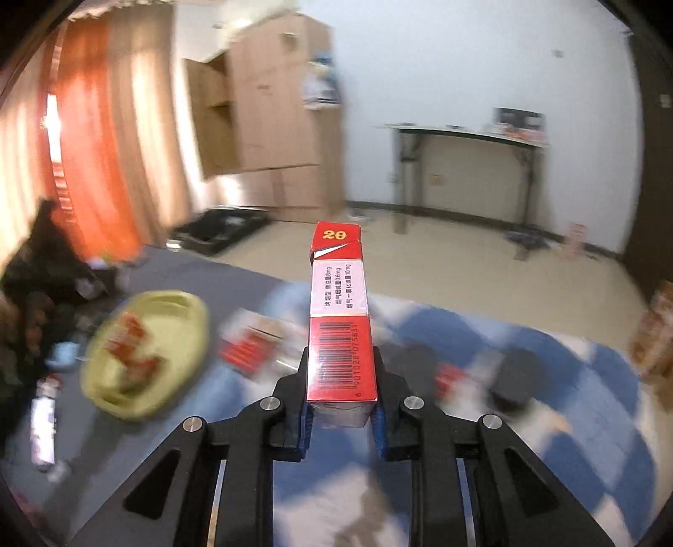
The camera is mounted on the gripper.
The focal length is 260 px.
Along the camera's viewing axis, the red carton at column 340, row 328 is 10.1 cm out.
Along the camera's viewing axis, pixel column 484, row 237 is 161.3 cm out.
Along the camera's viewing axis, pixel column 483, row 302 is 111.8 cm out.
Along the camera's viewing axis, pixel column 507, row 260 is 137.1 cm out.
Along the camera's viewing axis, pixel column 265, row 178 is 190.0 cm out.
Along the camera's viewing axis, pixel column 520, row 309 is 104.8 cm out.
